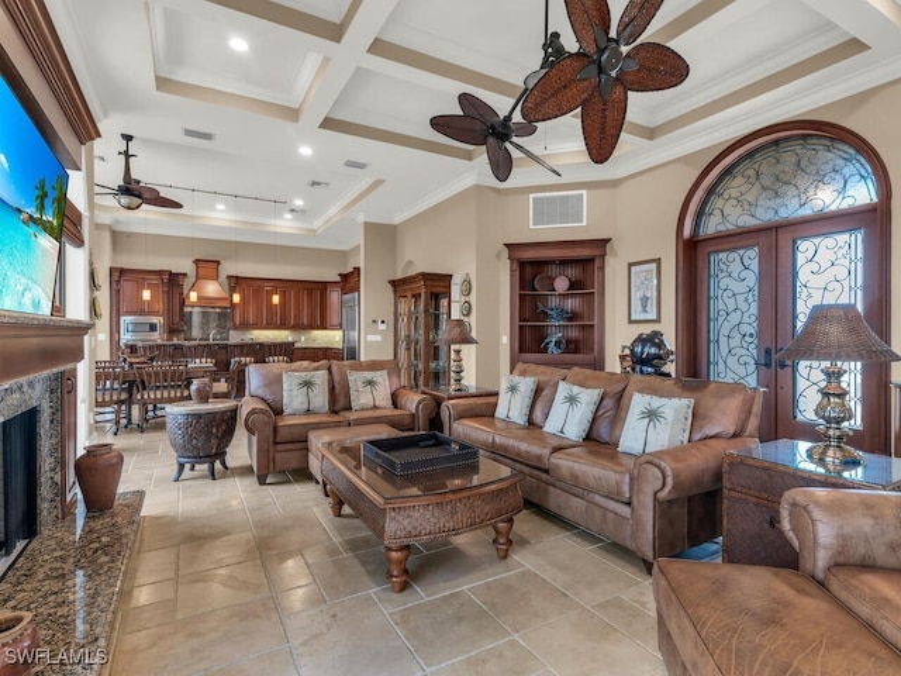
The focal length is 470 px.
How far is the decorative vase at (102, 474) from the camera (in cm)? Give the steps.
Edge pixels: (99, 443), (99, 513)
Actual span ≈ 40.7 cm
Span in the image = 513 − 443 = 70 px
Distance = focal length × actual span ÷ span in the image = 470 × 40.7 ÷ 70 = 273.3 cm
